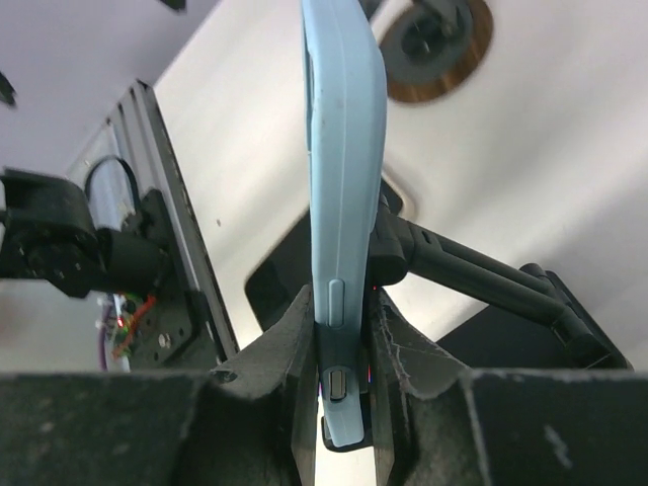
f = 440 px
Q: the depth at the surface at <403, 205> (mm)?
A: Around 289 millimeters
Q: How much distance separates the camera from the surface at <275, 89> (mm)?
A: Around 423 millimeters
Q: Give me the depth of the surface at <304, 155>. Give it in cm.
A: Around 37.5 centimeters
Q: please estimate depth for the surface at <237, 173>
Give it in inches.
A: Around 16.8 inches
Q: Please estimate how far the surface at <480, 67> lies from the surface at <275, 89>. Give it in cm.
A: Around 20.3 centimeters
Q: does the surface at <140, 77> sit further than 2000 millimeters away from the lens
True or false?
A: False
